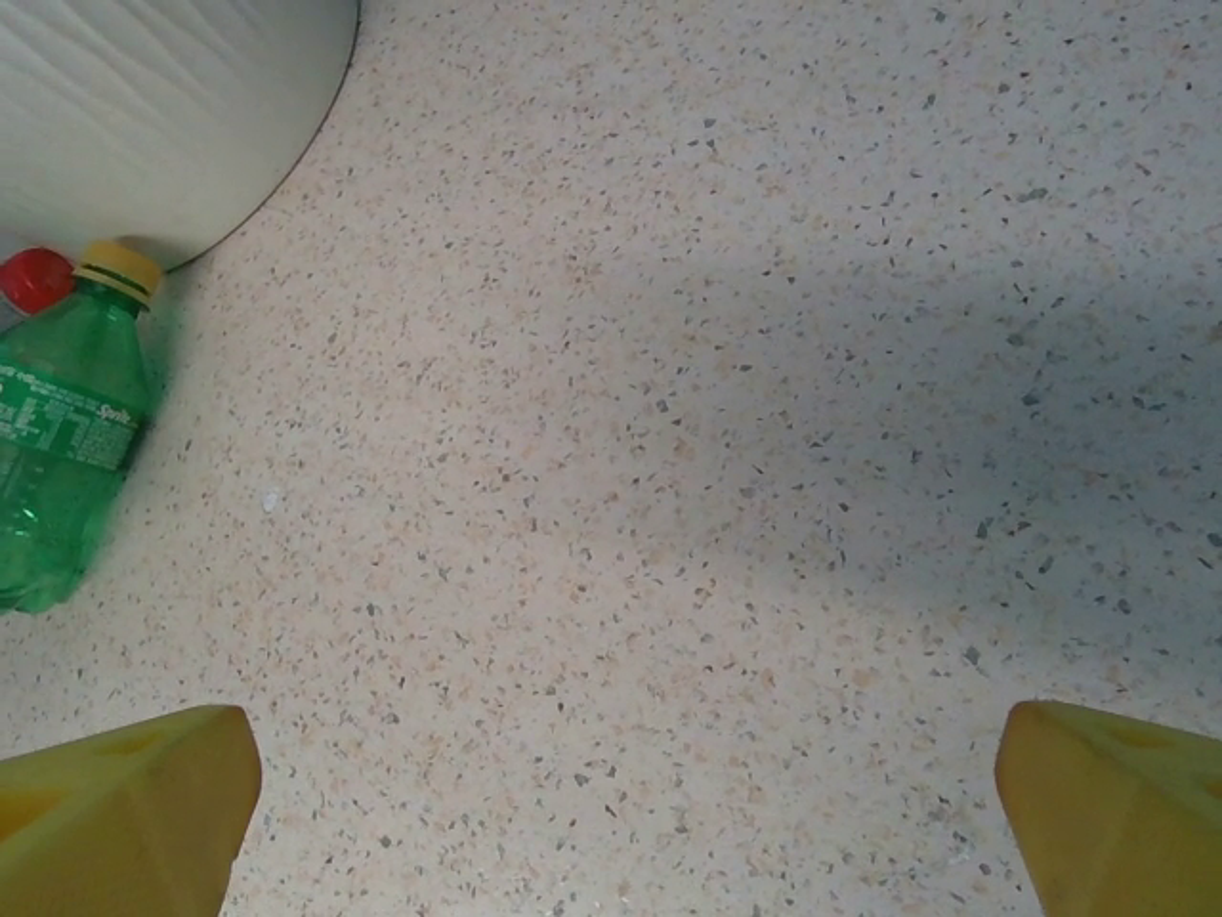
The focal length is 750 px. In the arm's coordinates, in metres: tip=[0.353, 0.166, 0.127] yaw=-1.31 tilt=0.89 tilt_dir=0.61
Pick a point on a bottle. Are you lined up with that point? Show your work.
Bottle: at (73, 386)
Where the gripper would land if lowered vertically: (797, 743)
Error right in the image ≈ -0.279 m
Error up in the image ≈ 0.141 m
Image right, in the arm's axes = (cos(yaw), sin(yaw)) = (cos(-1.31), sin(-1.31)) = (0.258, -0.966)
Image up, in the arm's axes = (-sin(yaw), cos(yaw)) = (0.966, 0.258)
Move = error right × image right + error up × image up = -0.279 × (0.258, -0.966) + 0.141 × (0.966, 0.258) = (0.064, 0.306) m
New position = tip + move = (0.353, 0.166) + (0.064, 0.306) = (0.417, 0.472) m
Distance to move = √(0.064² + 0.306²) = 0.313 m
Lined up (within 0.02 m)? 0.313 ≥ 0.02, so no
